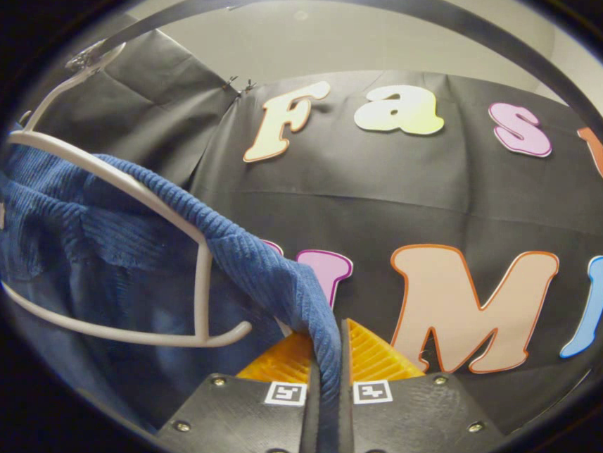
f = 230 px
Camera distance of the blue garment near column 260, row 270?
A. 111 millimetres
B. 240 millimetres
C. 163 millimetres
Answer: A.
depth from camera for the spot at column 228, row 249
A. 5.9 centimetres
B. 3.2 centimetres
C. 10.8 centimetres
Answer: C.
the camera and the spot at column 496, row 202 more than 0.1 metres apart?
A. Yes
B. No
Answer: A.
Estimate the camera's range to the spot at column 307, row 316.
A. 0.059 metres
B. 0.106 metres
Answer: B.
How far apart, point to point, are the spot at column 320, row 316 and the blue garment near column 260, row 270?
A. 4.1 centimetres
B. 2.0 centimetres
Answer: A.
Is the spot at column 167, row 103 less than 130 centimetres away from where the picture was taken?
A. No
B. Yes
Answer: B.
